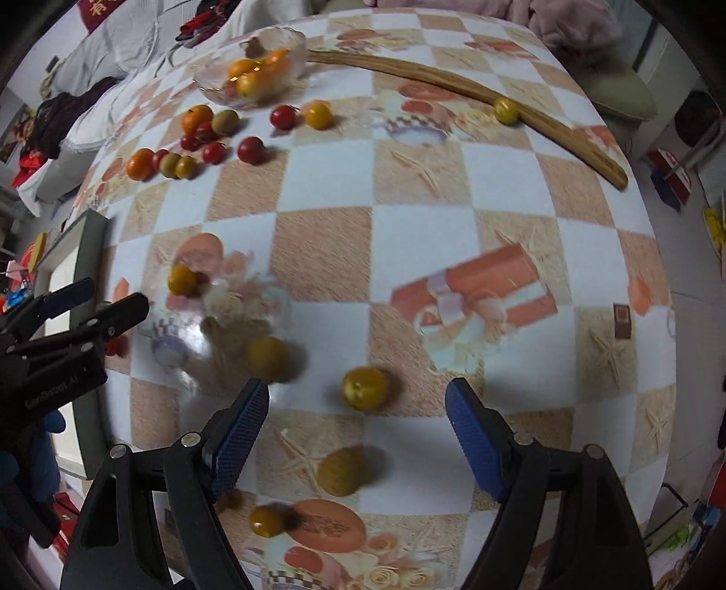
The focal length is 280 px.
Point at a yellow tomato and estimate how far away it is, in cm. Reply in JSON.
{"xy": [364, 389], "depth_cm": 12.9}
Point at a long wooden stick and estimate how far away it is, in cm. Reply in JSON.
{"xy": [476, 90], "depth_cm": 17.3}
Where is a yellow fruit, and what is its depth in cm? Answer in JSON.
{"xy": [506, 110], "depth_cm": 15.8}
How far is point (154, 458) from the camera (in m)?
0.063
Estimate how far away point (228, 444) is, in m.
0.074
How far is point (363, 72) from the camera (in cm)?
20.6
